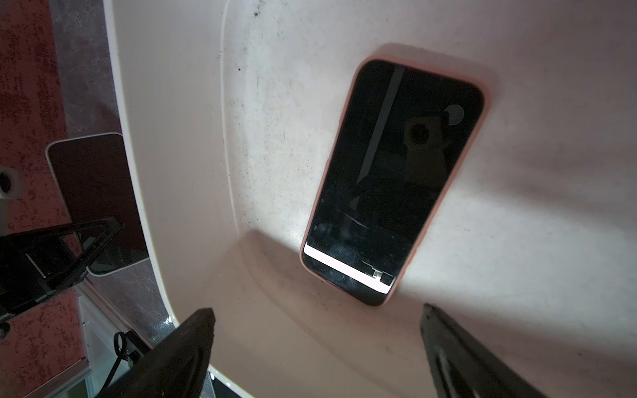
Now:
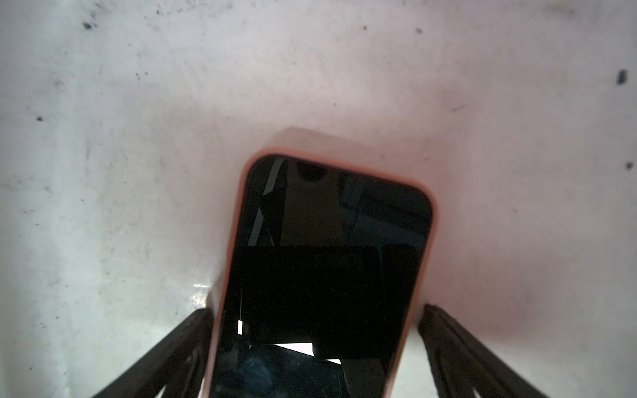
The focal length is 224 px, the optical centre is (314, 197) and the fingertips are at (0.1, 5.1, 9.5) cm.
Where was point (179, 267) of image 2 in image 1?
[299, 142]
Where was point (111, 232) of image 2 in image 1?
[268, 126]
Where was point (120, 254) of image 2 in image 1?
[272, 137]
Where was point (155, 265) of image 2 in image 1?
[288, 142]
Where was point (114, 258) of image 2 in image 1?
[269, 139]
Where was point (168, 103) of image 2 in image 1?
[292, 46]
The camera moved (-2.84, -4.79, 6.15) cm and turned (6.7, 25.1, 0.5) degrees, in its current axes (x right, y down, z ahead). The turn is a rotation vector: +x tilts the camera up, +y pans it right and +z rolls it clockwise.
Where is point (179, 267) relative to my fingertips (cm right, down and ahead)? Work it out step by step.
Match in image 1: (299, 142)
Lens distortion: small, but non-square pixels can throw off triangulation
Estimated depth ≈ 9.6 cm
Right of the camera ≈ -5.8 cm
Down from the camera ≈ 2.8 cm
From the fingertips = (right, down, depth) - fingertips = (-5.8, 2.8, 9.6) - (0.1, 5.1, 9.5) = (-5.9, -2.3, 0.1) cm
Would closing now pinch that exact spot? no
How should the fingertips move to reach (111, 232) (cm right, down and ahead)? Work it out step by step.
Match in image 1: (268, 126)
Lens distortion: small, but non-square pixels can throw off triangulation
Estimated depth ≈ 9.3 cm
Right of the camera = (x - centre x) × depth / focal length = (111 - 314) × 9.3 / 224 = -8.4 cm
Down from the camera = (y - centre y) × depth / focal length = (232 - 197) × 9.3 / 224 = 1.5 cm
From the fingertips = (right, down, depth) - fingertips = (-8.4, 1.5, 9.3) - (0.1, 5.1, 9.5) = (-8.5, -3.6, -0.2) cm
Would closing now pinch that exact spot? no
